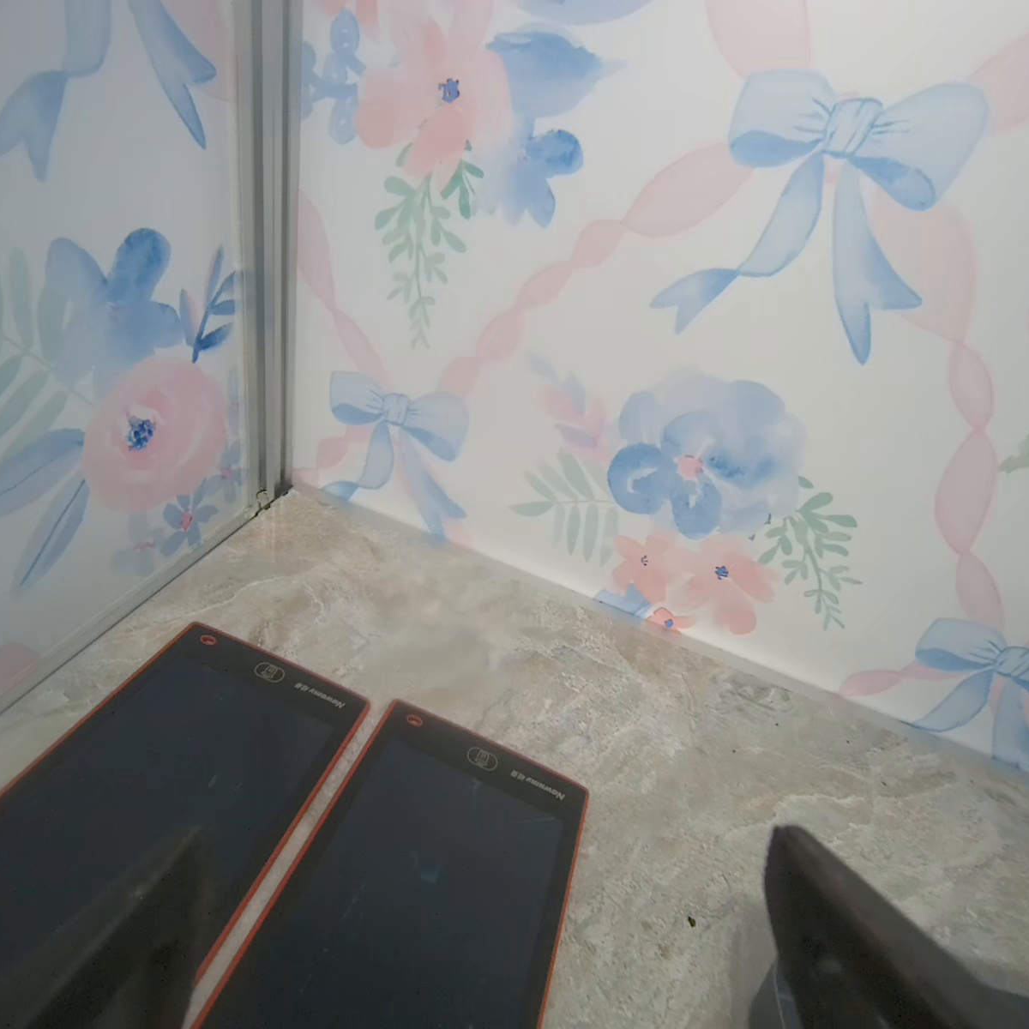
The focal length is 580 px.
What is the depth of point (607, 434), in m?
0.50
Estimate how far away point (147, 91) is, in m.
0.37
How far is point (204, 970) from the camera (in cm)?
26.4
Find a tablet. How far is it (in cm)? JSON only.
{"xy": [436, 871], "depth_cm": 31.9}
